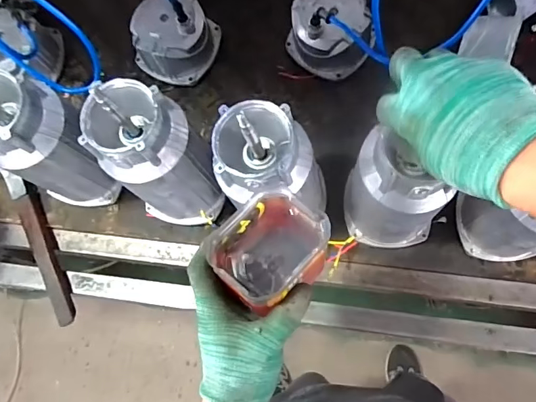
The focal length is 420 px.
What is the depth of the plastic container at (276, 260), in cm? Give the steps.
Edge pixels: (234, 295), (324, 214)
True span ≈ 10.8 cm
Span in the image = sqrt((324 - 234)^2 + (295 - 214)^2) = 121 px
Distance = focal length * true span / span in the image = 420 * 10.8 / 121 = 37.5 cm
